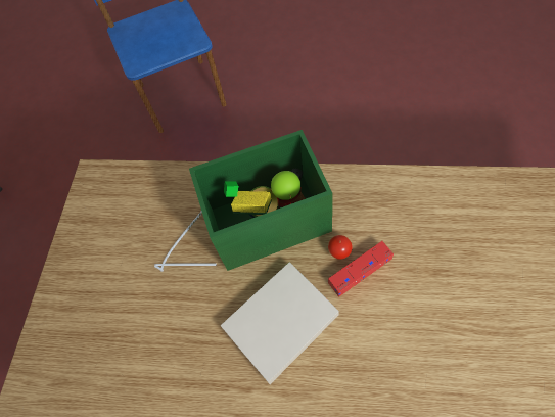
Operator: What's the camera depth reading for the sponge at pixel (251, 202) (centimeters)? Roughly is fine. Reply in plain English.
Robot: 117 centimetres or so.
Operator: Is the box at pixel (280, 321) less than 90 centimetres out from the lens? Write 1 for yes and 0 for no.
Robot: 0
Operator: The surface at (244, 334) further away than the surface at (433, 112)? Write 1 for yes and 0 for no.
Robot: 0
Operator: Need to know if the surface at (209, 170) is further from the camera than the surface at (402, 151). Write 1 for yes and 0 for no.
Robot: 0
